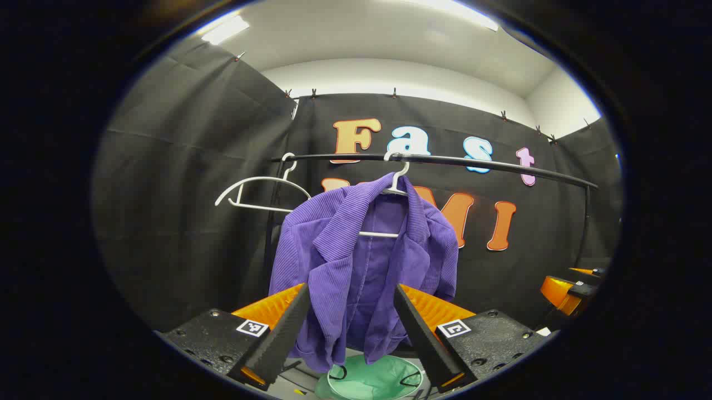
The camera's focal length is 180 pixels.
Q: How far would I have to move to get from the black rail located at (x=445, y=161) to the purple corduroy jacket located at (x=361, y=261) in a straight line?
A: My estimate is 0.285 meters.
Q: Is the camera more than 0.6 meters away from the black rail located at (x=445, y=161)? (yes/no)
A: No
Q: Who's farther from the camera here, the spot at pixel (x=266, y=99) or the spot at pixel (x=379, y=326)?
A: I think the spot at pixel (x=266, y=99).
